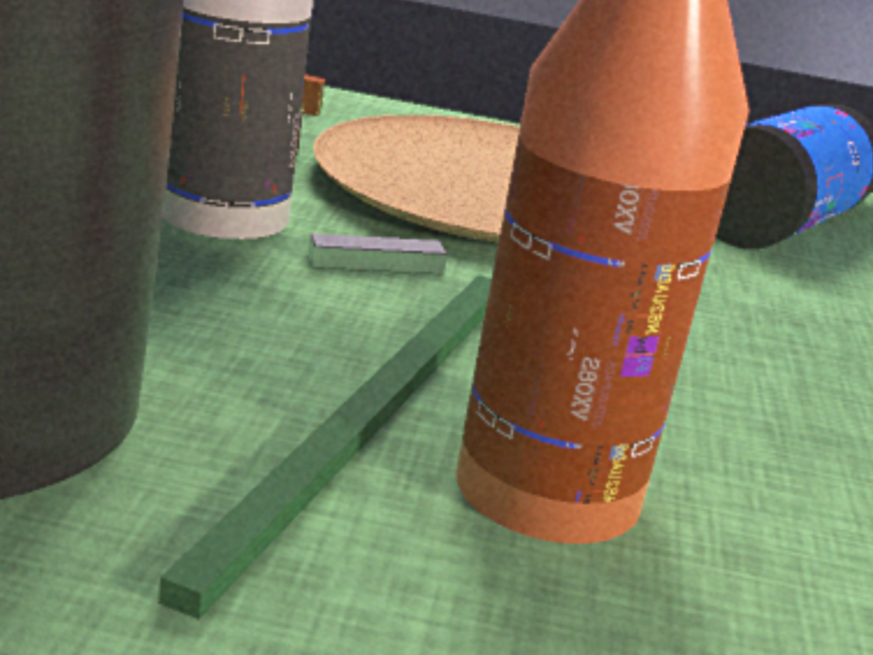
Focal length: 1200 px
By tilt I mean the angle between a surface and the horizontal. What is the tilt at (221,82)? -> about 90°
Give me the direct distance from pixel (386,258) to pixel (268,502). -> about 0.207 meters
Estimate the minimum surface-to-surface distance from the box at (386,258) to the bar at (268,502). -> about 0.020 meters
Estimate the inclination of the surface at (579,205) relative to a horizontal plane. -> about 90°
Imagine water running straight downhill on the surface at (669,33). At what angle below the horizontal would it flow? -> about 65°
